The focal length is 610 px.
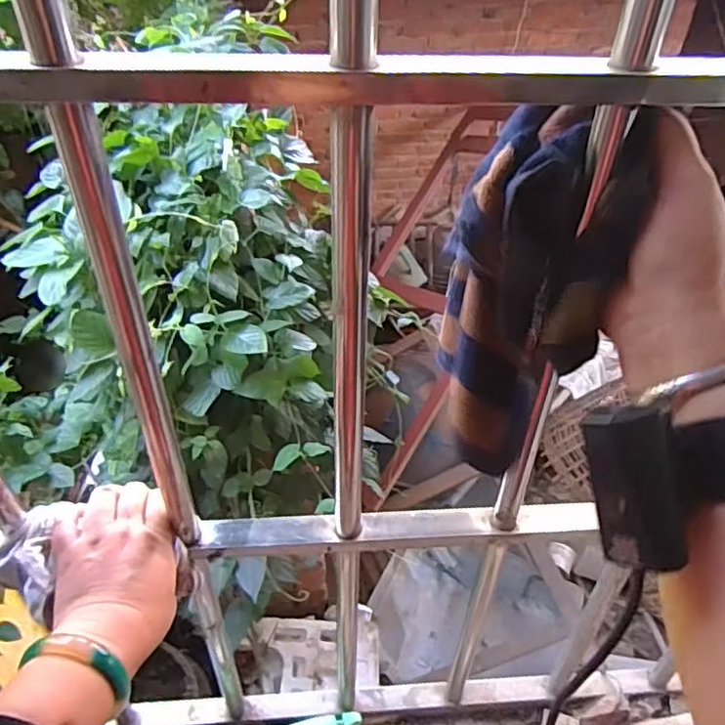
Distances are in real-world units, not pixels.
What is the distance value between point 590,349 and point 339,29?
192 millimetres

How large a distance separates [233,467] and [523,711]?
0.818 m

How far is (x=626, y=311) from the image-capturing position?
0.293 m

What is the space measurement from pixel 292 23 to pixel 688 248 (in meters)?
2.670

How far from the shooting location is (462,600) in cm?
225.0

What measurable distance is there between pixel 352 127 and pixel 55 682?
322mm

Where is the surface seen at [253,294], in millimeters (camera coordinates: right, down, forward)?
(-202, -126, 1131)

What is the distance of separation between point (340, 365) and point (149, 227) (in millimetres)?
846

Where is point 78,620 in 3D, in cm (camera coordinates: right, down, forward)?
(-17.3, 15.7, 37.2)

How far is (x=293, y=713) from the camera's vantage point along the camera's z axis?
2.164ft

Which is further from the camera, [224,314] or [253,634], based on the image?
[253,634]

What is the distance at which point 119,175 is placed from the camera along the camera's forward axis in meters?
1.138

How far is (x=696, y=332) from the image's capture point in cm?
27.0

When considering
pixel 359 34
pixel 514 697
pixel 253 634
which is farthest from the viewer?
pixel 253 634

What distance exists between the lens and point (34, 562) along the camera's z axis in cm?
40.1

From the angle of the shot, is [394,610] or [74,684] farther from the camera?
[394,610]

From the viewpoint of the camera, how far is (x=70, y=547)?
40.9 centimetres

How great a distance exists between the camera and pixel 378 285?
1356mm

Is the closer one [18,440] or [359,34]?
[359,34]

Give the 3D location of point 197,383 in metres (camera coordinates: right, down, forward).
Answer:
(-0.327, 0.042, 1.213)

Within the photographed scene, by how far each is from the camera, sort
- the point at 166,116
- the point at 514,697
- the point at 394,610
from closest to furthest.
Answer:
1. the point at 514,697
2. the point at 166,116
3. the point at 394,610

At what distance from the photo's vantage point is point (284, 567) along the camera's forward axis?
4.618 ft

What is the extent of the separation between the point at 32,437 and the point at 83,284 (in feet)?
1.434
